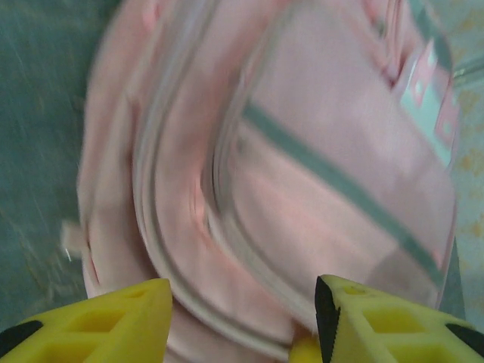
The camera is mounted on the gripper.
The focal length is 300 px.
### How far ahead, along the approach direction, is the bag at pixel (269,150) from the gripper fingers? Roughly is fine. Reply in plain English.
The bag at pixel (269,150) lies ahead of the gripper tips, along the gripper axis, by 3 inches.

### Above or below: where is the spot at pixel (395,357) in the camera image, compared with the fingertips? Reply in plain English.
In the camera image, the spot at pixel (395,357) is below the fingertips.

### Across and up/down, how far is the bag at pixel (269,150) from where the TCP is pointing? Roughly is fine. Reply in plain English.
The planar move that aligns the end effector with the bag at pixel (269,150) is 1 inch right and 1 inch up.

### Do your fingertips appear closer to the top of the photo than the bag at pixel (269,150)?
No.

